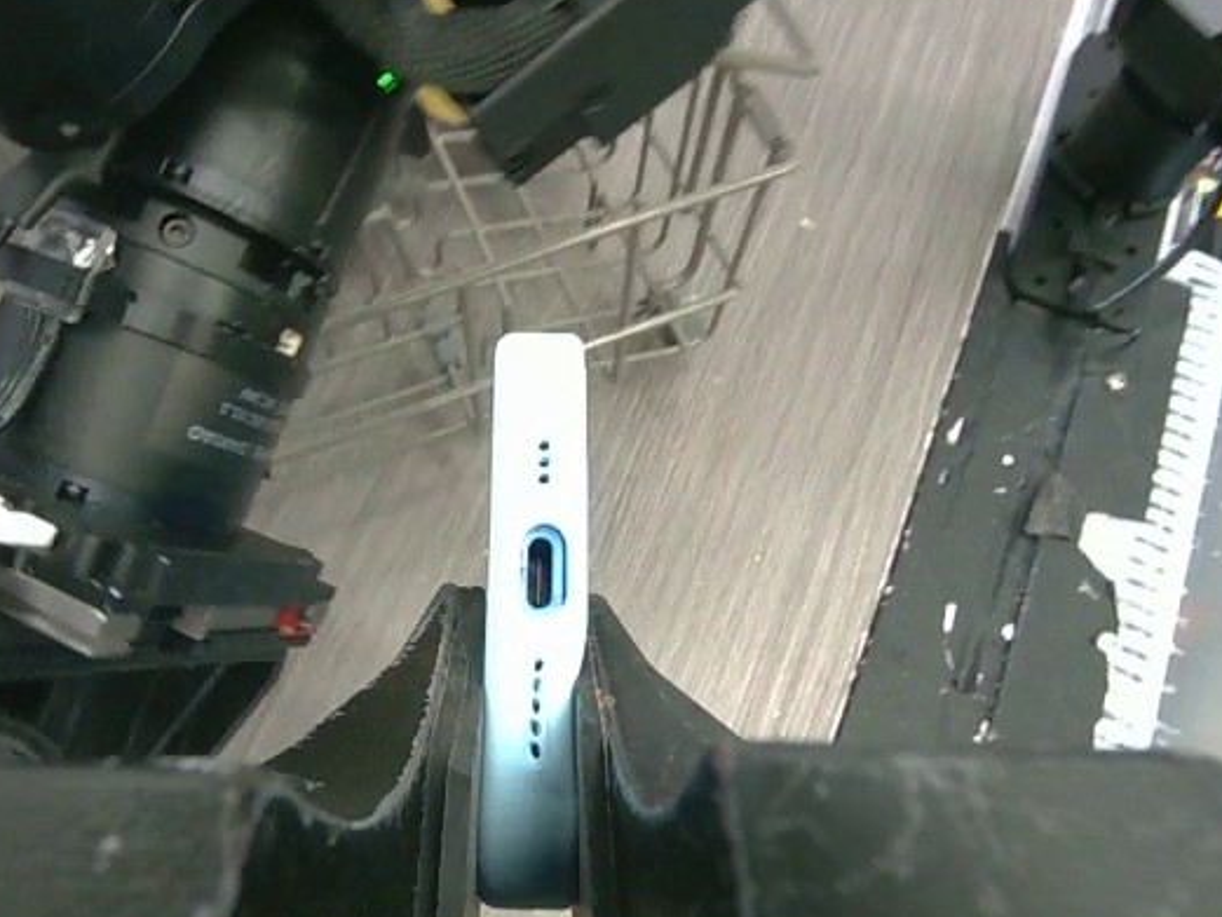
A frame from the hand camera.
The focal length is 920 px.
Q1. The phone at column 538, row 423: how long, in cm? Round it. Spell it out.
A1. seven centimetres

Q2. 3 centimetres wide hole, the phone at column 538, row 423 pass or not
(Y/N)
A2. Y

